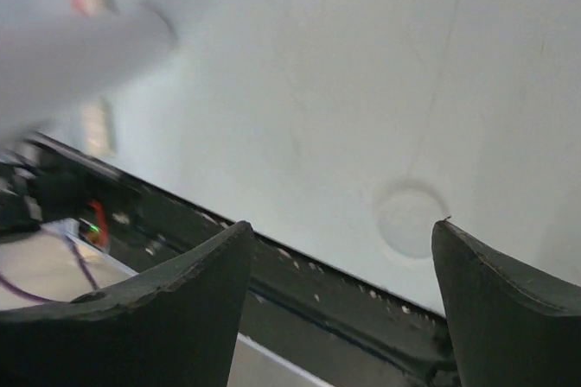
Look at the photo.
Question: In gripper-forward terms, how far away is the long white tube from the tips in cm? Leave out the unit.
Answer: 17.9

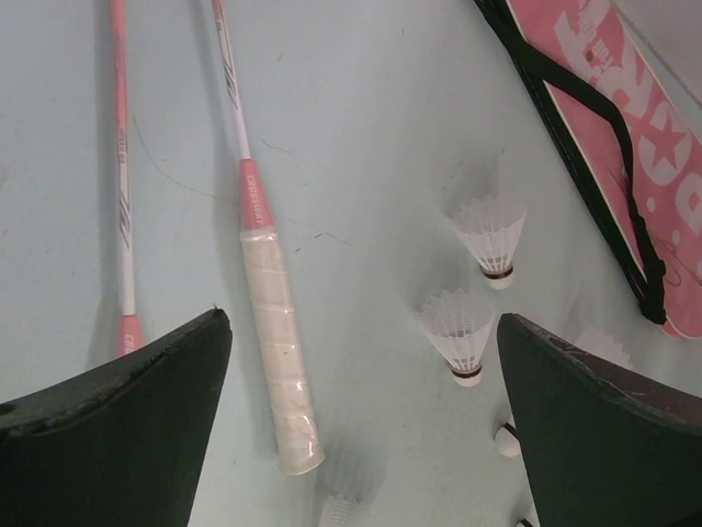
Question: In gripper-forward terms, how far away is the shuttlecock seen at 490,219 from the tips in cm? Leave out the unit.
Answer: 19.4

